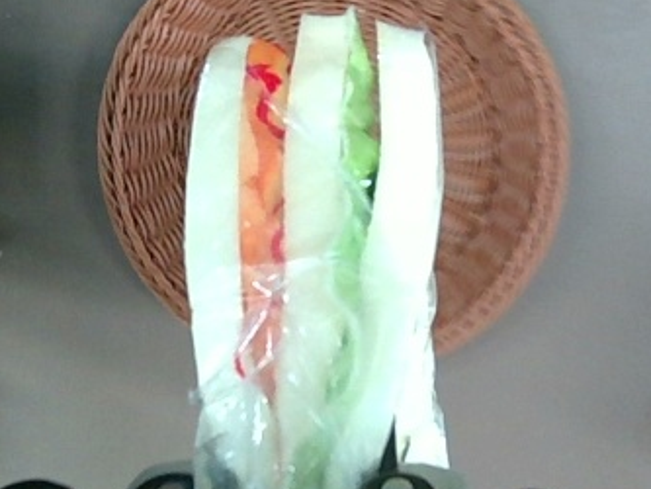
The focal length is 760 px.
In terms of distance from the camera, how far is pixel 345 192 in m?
0.150

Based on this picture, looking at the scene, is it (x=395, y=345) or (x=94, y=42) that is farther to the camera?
(x=94, y=42)

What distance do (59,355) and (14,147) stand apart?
15.9cm

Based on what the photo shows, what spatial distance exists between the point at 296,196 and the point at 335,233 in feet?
0.037

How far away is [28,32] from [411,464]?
47.9 centimetres

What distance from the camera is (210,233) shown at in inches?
5.81

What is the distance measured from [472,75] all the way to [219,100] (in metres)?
0.349

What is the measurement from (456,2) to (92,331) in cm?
35.6

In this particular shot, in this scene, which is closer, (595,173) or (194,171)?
(194,171)

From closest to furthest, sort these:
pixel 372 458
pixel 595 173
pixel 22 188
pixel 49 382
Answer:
pixel 372 458 < pixel 595 173 < pixel 22 188 < pixel 49 382

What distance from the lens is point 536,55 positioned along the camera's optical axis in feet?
1.436

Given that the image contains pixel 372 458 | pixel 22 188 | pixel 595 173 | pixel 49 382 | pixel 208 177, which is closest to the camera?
pixel 372 458

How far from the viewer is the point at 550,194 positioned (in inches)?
18.16

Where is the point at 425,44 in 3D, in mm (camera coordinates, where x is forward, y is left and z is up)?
(180, -24, 49)

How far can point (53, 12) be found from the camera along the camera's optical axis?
516 millimetres

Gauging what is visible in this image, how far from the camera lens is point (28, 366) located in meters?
0.599

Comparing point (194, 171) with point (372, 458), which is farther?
point (194, 171)

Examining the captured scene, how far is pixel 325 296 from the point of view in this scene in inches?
5.45

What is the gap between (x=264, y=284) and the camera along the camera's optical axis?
0.140 meters

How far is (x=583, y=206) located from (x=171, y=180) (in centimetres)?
28.6

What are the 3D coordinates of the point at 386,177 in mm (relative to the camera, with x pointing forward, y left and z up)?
(155, -13, 14)

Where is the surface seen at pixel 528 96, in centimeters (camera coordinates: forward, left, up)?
(45.3, -12.5, 9.1)

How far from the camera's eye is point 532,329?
1.806ft
